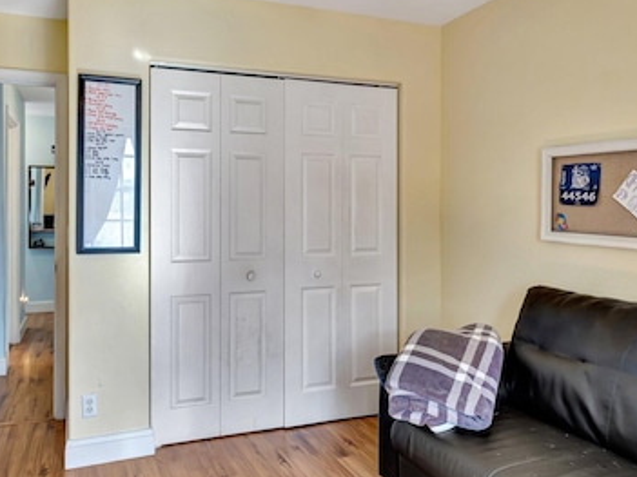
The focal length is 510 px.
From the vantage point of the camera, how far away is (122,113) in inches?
99.2

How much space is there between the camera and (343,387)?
320 cm

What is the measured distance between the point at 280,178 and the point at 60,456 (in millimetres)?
1895

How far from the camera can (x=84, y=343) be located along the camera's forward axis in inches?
98.7

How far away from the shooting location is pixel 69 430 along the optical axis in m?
2.48

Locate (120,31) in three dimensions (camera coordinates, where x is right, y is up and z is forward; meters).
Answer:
(-1.03, 1.07, 2.49)

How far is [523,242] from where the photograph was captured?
2.78 m

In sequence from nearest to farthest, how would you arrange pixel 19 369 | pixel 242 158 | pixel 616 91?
pixel 616 91 → pixel 242 158 → pixel 19 369

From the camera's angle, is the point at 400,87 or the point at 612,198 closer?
the point at 612,198

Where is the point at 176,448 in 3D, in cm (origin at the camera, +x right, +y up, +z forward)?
(-77, -113, 273)

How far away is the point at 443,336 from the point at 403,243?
1.06 m

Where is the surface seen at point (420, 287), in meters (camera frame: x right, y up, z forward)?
(0.64, -0.31, 3.35)

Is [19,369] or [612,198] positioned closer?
[612,198]

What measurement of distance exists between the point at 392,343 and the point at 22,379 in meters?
2.79

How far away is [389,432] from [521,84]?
1885mm

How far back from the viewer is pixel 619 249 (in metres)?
2.31

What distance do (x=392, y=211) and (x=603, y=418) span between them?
5.42ft

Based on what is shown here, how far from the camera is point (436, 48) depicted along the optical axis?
3.31m

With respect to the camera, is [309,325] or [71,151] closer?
[71,151]

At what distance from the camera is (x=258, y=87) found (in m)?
2.85

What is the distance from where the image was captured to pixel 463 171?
10.4ft

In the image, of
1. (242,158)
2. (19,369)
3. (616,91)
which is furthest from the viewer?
(19,369)

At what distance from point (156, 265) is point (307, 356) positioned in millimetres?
1056
